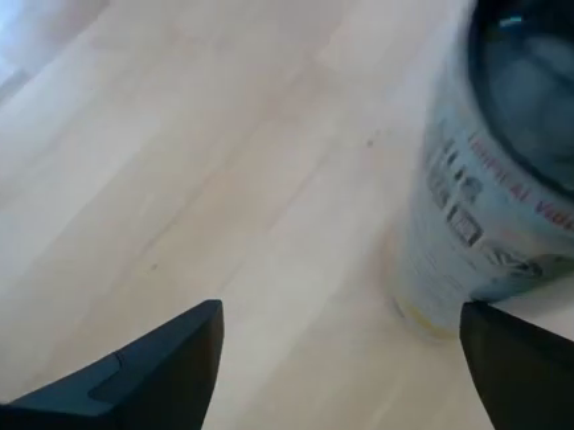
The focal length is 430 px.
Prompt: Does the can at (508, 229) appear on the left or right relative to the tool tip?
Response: Right.

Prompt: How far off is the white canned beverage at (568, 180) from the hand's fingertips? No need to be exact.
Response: 6 centimetres.

